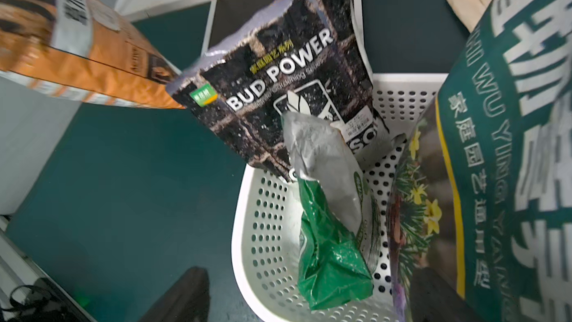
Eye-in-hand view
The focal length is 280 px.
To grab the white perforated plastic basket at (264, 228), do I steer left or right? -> left
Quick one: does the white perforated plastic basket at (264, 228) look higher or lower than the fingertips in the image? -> higher
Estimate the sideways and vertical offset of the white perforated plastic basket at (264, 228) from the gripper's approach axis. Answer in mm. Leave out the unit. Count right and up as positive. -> (-47, -155)
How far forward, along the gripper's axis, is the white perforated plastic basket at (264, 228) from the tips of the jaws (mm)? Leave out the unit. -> 178
